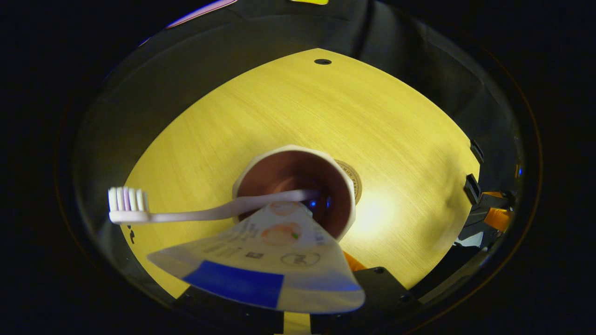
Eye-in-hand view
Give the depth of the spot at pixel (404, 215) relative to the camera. It's roughly 199 millimeters from the lens.
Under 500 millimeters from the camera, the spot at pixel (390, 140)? Yes
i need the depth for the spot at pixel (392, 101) Somewhere near 278 millimeters.
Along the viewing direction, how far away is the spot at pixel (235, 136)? Estimated at 259 millimeters.
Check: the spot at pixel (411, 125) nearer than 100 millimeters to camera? No
